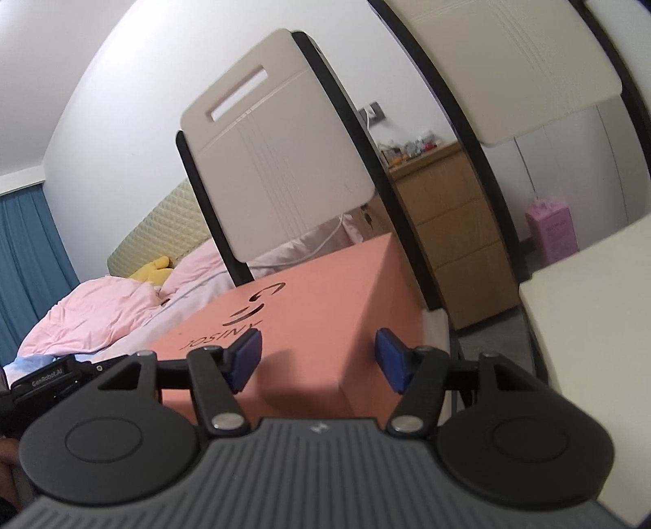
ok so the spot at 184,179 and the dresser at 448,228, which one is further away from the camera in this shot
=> The spot at 184,179.
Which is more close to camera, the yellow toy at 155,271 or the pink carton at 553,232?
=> The pink carton.
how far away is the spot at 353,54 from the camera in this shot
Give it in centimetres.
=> 108.8 cm.
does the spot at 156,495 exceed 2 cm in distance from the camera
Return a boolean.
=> True
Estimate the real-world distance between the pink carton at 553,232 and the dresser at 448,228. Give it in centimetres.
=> 42.0 cm.
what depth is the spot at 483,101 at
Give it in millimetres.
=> 317 mm.
